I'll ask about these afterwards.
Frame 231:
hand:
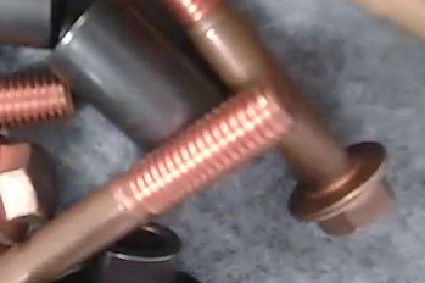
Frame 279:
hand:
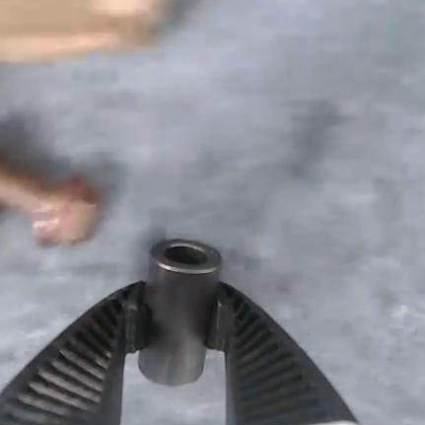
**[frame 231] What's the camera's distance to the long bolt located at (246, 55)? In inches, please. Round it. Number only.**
4

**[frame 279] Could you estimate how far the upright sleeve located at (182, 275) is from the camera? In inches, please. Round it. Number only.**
4

